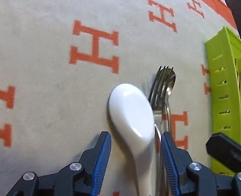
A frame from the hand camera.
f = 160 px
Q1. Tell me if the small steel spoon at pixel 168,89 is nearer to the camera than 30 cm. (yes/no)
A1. yes

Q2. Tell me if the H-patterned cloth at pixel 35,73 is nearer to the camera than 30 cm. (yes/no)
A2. yes

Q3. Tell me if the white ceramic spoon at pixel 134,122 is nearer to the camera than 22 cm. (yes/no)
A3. yes

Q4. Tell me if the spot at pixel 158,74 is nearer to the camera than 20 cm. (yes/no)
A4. yes

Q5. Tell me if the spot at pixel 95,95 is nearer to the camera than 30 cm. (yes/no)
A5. yes

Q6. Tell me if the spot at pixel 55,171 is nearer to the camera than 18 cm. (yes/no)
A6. yes

